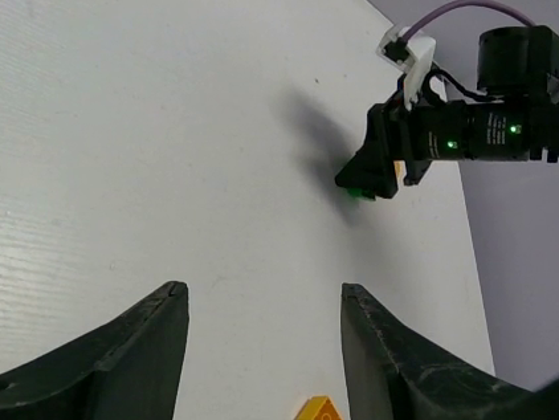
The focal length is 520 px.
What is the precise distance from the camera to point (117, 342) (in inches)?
3.78

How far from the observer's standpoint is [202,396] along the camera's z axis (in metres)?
0.393

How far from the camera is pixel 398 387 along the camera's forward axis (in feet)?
0.247

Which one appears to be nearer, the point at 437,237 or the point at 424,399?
the point at 424,399

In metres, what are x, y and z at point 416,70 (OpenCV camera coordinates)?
(0.131, -0.132, 0.502)

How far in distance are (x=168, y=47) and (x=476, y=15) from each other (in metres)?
0.610

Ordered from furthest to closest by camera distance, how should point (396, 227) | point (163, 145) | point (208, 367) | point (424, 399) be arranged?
point (396, 227)
point (163, 145)
point (208, 367)
point (424, 399)

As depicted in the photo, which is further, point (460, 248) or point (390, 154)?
point (460, 248)

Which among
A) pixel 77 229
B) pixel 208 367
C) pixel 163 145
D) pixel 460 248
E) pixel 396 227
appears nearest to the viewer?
pixel 77 229

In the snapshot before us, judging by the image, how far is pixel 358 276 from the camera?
0.592 metres

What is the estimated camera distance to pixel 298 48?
2.082ft

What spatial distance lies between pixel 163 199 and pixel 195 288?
7.6 cm

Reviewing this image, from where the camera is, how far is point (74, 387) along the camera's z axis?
0.074 metres

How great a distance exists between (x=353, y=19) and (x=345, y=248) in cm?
36.5

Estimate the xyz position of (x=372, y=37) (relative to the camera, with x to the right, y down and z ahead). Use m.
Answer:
(0.141, -0.259, 0.794)

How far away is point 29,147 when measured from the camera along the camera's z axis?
0.352m

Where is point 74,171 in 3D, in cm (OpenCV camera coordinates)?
(-14.6, -2.7, 37.1)

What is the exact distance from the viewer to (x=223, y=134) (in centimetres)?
49.4

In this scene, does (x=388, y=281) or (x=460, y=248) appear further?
(x=460, y=248)

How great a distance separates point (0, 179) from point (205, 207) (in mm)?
167

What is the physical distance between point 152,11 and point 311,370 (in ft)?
1.186

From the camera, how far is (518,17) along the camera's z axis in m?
0.708

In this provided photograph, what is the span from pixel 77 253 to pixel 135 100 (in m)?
0.143
